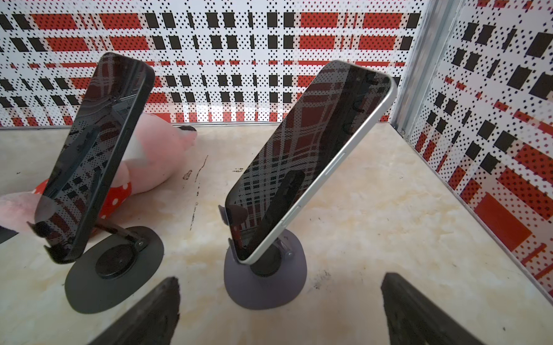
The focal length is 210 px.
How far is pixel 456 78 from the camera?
34.5cm

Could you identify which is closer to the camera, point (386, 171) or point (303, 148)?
point (303, 148)

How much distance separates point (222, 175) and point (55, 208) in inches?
6.99

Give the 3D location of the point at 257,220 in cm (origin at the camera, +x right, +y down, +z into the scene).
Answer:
(-1.3, 3.2, 14.9)

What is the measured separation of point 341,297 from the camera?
18.8 cm

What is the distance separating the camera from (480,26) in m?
0.30

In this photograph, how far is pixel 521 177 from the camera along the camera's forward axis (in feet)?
0.84

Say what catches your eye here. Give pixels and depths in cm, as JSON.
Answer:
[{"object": "round matte grey stand", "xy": [253, 294], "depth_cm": 19.1}, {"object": "silver-edged phone", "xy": [308, 159], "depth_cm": 13.6}]

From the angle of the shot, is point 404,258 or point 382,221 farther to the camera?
point 382,221

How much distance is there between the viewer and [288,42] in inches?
15.99

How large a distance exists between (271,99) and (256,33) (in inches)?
4.79

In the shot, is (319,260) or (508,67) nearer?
(319,260)

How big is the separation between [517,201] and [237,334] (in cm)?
36.2

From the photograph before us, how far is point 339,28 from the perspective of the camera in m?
0.39

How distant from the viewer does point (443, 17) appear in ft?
1.12

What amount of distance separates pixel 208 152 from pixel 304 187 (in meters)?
0.27

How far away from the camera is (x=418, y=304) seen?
2.81 inches

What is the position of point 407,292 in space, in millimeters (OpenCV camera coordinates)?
(49, 42, 77)
